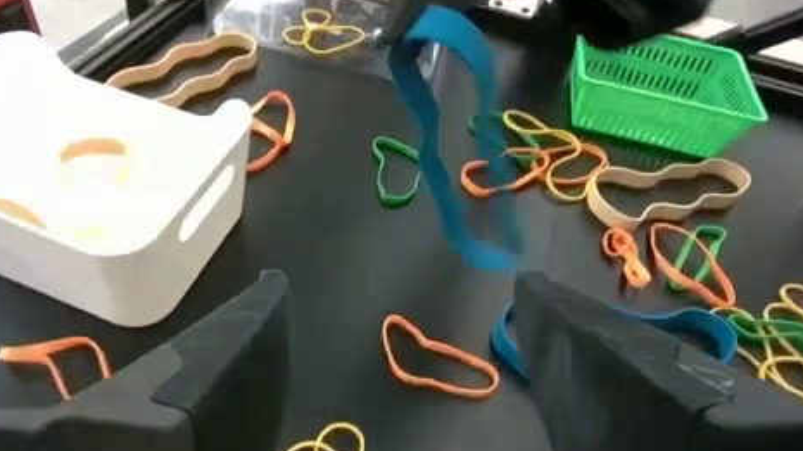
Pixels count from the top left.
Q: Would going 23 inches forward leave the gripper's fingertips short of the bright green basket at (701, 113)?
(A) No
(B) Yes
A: A
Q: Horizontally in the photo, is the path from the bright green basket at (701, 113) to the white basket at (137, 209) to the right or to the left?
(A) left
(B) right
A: A
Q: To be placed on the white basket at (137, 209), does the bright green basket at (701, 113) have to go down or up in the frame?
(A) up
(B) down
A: B
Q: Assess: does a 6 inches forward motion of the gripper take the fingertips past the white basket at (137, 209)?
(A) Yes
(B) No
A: B
